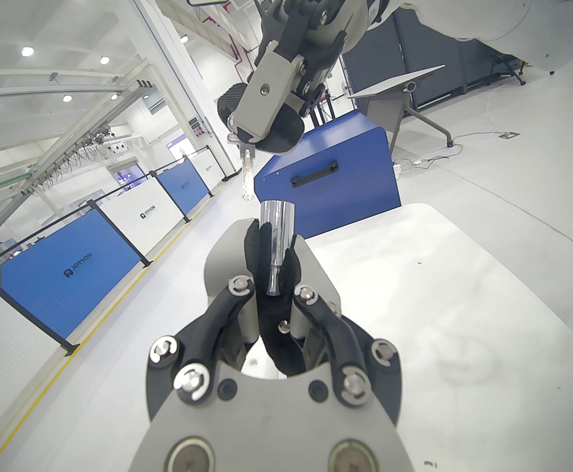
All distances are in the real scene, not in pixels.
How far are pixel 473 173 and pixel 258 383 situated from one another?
86.63 inches

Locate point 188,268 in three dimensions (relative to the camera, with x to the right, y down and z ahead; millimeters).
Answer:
(-995, 329, 2490)

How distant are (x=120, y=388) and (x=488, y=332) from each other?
76.74 inches

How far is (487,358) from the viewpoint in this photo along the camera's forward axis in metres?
0.237

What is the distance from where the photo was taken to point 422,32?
2.849 meters

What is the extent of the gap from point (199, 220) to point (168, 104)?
3299 mm

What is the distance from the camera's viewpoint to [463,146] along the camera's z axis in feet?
6.338

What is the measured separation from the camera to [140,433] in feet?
3.391

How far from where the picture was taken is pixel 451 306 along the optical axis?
310 mm

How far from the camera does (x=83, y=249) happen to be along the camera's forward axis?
2.600 m

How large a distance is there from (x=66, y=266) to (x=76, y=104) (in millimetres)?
4758

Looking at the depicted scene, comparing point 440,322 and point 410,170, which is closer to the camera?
point 440,322

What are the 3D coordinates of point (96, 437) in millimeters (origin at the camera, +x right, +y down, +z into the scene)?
(-1051, 1165, 1122)

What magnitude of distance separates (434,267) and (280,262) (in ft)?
1.289

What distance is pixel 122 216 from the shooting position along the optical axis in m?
3.220

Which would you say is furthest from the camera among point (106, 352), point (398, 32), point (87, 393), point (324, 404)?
point (398, 32)

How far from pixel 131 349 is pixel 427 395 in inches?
83.08

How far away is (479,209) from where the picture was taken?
1248mm

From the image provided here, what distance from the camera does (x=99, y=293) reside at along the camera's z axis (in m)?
2.649

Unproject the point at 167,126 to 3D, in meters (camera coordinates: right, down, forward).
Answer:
(-2.962, -3.152, 5.803)

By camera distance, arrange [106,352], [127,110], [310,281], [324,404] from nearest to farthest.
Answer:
[324,404], [310,281], [106,352], [127,110]

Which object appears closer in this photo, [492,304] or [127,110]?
[492,304]

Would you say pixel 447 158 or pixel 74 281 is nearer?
pixel 447 158
